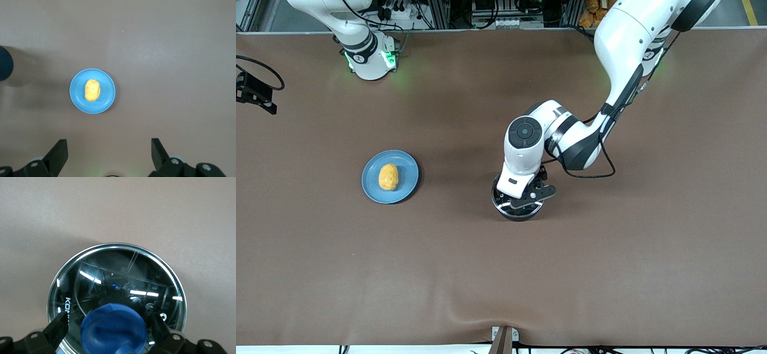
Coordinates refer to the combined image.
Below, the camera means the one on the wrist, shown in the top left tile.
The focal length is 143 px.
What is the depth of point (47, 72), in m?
0.64
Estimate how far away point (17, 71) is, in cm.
64.0
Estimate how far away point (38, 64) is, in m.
0.63
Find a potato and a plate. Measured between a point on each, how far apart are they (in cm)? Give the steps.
Potato: at (92, 90), depth ≈ 58.9 cm
Plate: at (107, 101), depth ≈ 63.8 cm
Offset in the image plane ≈ 7.6 cm
Depth offset = 63.8 − 58.9 = 4.9 cm
Total distance = √(offset in the image plane² + depth offset²) = √(7.6² + 4.9²) = 9.0 cm
